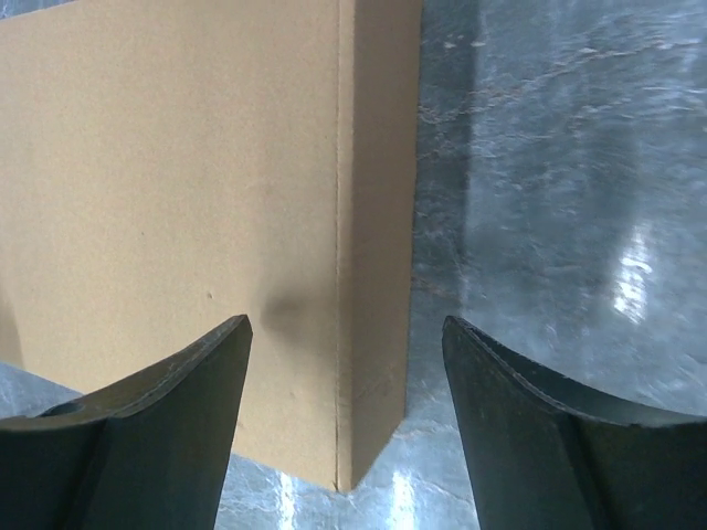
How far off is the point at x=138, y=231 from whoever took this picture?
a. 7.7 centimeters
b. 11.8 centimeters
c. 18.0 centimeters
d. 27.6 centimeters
c

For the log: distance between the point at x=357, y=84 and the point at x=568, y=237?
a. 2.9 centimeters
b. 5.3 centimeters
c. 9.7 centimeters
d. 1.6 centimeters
c

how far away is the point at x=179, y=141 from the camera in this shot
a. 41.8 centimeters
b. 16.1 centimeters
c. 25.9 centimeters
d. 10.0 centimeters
b

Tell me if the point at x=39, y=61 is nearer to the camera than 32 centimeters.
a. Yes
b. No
a

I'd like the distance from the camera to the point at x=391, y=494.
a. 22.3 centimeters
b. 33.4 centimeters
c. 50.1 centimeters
a

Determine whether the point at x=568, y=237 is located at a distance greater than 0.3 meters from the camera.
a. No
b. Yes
a

